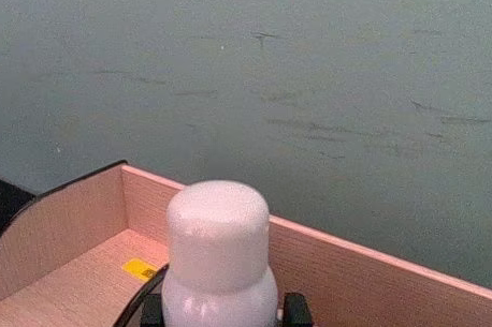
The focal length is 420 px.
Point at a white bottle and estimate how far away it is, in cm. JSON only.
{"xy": [219, 293], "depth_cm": 14.2}
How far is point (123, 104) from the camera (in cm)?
40.5
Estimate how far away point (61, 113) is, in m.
0.473
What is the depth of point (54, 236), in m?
0.279
